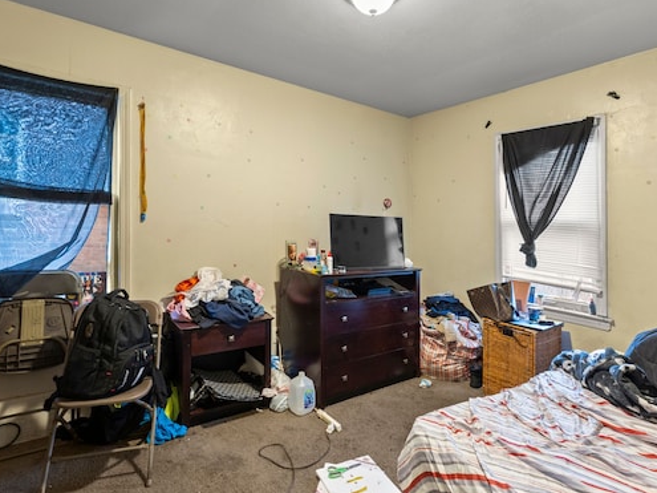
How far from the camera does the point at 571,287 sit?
2934 mm

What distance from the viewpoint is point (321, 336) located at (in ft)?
8.52

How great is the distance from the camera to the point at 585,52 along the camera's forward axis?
256 cm

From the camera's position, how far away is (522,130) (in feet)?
10.3

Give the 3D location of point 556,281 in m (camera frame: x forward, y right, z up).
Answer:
(3.02, 1.82, -0.28)

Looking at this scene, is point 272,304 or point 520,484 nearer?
point 520,484

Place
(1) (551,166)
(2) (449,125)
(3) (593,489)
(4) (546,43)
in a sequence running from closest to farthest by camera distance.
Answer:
(3) (593,489) → (4) (546,43) → (1) (551,166) → (2) (449,125)

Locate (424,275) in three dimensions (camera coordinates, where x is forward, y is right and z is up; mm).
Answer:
(4022, 1015, -310)

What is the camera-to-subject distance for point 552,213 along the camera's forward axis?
2.97 m

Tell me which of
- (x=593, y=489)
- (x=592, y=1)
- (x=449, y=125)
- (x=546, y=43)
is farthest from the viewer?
(x=449, y=125)

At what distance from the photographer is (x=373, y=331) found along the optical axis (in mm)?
2848

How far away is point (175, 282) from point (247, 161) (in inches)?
41.3

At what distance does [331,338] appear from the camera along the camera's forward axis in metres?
2.64

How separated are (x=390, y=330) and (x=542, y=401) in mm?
1396

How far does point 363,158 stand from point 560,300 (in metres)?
2.07

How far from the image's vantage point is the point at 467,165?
3562mm

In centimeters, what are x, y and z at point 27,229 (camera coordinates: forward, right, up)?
(209, -167, 10)

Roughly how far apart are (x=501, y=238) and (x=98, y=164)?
3139 millimetres

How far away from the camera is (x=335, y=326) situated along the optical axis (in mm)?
2650

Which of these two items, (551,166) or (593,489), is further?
(551,166)

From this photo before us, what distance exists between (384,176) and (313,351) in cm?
197

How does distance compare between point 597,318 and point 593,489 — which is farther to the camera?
point 597,318

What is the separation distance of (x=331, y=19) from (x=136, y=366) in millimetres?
2142
